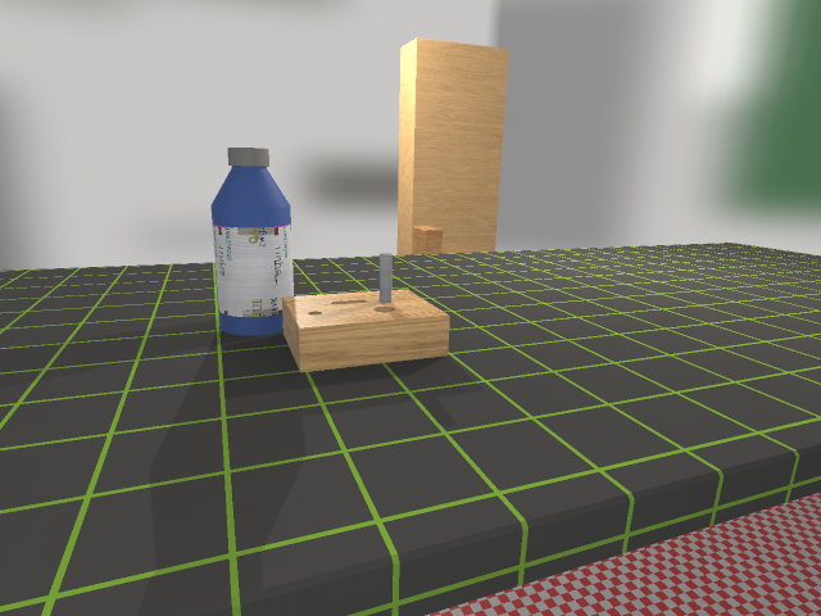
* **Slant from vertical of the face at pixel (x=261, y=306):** 0 degrees
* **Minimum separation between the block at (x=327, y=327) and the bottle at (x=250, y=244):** 0.2 inches
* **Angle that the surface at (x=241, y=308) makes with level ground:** 90 degrees
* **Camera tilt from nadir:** 75 degrees
